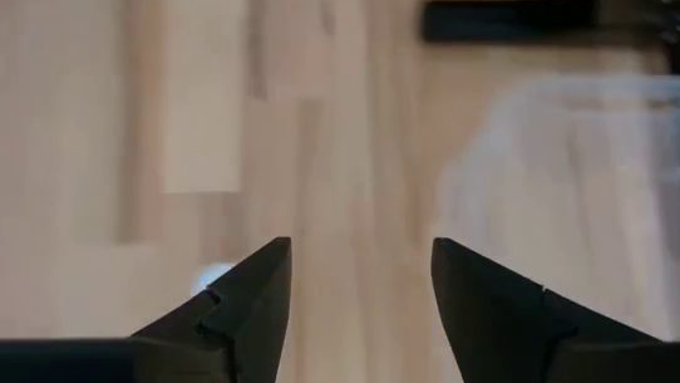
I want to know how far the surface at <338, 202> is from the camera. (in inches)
The camera is 8.6 inches from the surface at <338, 202>.
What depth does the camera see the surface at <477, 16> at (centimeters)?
Roughly 22.6 centimeters.
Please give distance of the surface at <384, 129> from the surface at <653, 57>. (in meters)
About 0.165 meters.
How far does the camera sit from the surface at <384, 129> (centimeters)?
22.4 centimeters from the camera.
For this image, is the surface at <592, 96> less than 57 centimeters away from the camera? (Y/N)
Y
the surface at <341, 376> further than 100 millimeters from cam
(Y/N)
Y
